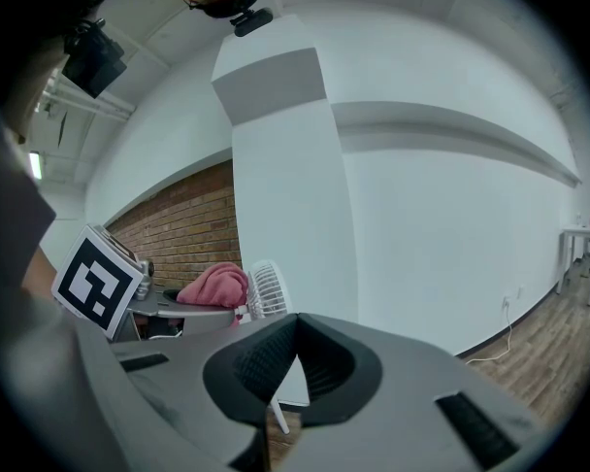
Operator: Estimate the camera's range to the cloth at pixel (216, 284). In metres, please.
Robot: roughly 0.169 metres
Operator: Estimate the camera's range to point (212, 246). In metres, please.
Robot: roughly 0.774 metres
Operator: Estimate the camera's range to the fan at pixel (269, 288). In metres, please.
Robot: roughly 0.183 metres
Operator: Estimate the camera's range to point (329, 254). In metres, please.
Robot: roughly 0.449 metres
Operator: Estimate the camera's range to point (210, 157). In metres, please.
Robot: roughly 0.620 metres
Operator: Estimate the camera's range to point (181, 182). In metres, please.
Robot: roughly 0.805 metres
